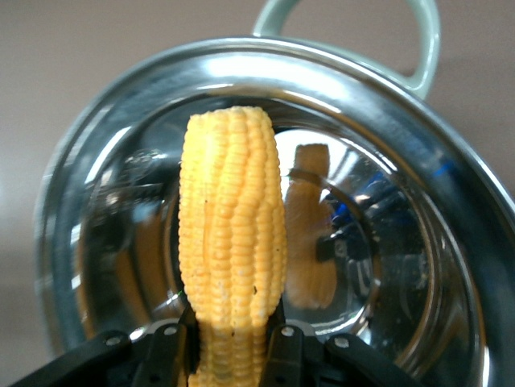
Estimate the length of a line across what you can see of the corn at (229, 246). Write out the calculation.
Physical size: about 4.4 cm
Edges: (179, 246), (286, 246)
Size in the image = 286 - 179 = 107 px
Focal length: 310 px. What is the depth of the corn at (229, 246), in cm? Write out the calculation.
Depth = focal length * physical size / size in the image = 310 * 4.4 / 107 = 12.7 cm
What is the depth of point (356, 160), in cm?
18.2
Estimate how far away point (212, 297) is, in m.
0.121
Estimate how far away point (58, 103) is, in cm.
36.0
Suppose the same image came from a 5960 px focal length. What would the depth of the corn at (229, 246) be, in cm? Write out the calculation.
Depth = focal length * physical size / size in the image = 5960 * 4.4 / 107 = 245.1 cm
